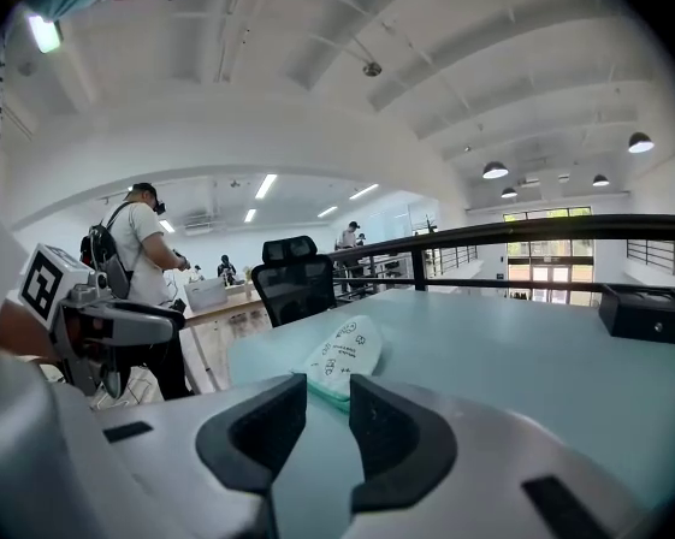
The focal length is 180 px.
Prompt: How far is point [226, 332] from me, looking through this camera?
Response: About 301 cm from the camera.

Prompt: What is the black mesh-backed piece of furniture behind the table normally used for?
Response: It is an office chair, normally used for sitting at a desk or table.

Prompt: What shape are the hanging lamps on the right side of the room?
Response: Dome-shaped

Prompt: I want the one farther from the camera, point [331, 419] or the spot located at [345, 353].
Response: It would be the spot located at [345, 353].

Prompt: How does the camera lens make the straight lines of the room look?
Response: Curved, with wide fisheye distortion

Prompt: how much further is point [177, 238] than point [284, 327] from the cam
Response: Estimated 373 cm.

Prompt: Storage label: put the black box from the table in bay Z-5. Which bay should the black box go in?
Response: The black box should go in bay Z-5.

